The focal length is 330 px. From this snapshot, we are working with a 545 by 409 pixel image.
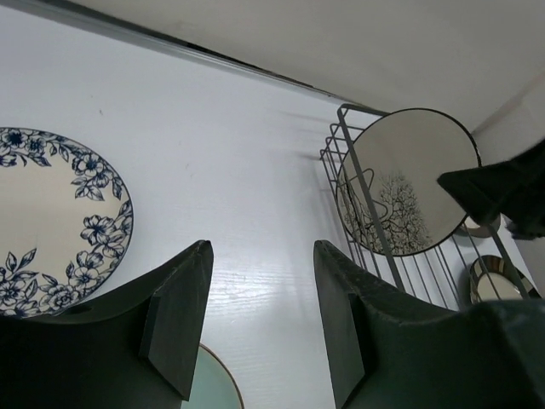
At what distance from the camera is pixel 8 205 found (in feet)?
1.104

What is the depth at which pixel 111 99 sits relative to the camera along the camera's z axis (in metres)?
0.457

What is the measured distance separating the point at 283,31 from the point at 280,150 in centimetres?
22.1

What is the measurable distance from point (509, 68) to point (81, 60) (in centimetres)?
84.3

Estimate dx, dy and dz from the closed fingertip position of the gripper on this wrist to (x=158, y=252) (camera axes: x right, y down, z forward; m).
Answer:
(-0.129, 0.034, 0.237)

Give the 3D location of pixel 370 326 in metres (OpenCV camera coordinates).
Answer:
(0.018, 0.023, 0.064)

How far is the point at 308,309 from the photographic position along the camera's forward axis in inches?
17.37

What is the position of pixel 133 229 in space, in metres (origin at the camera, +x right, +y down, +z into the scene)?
(-0.165, 0.023, 0.386)

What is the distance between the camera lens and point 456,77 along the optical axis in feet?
2.408

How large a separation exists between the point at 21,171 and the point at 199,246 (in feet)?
1.100

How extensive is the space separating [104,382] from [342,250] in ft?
1.554

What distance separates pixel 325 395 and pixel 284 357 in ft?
0.223

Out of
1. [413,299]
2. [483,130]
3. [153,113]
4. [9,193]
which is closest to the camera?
[413,299]

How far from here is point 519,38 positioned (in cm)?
66.4

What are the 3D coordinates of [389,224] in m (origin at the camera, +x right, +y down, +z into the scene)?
(0.161, 0.021, 0.468)

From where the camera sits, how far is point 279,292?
0.434 metres

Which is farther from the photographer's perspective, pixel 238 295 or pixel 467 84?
pixel 467 84

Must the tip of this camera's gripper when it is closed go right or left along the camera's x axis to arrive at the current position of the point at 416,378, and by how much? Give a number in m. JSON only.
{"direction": "right", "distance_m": 0.028}

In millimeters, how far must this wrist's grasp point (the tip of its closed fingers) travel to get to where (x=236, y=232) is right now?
300

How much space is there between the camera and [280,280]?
44.2cm

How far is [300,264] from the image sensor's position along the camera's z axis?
1.535ft

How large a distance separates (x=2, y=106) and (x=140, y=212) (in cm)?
20.0

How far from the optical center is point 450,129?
0.423 m

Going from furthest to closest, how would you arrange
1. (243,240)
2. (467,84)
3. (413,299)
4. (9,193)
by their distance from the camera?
(467,84) > (243,240) > (9,193) > (413,299)

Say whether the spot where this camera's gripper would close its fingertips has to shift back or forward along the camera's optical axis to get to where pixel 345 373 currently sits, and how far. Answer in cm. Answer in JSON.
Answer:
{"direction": "back", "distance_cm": 6.1}

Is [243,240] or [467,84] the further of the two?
[467,84]

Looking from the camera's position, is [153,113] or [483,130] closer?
[153,113]
